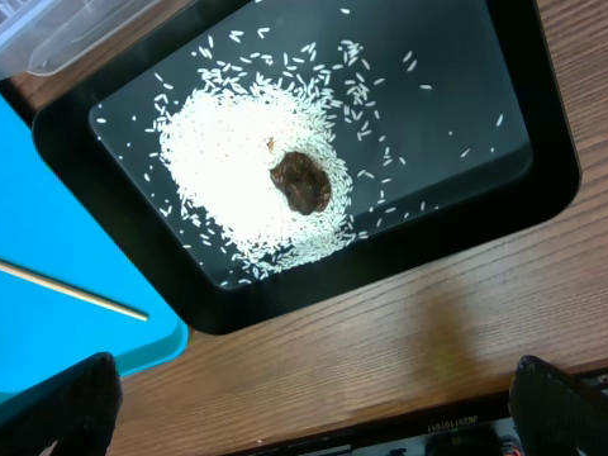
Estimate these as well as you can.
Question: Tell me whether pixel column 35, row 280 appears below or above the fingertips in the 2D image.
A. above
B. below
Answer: A.

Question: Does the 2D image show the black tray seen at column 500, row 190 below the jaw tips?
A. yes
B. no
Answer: B.

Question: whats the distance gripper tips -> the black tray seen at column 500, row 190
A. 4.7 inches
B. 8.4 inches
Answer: B.

